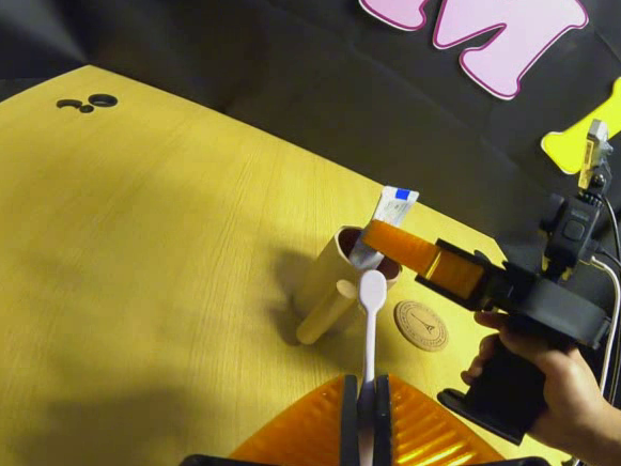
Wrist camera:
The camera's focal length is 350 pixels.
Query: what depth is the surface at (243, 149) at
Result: 56.3cm.
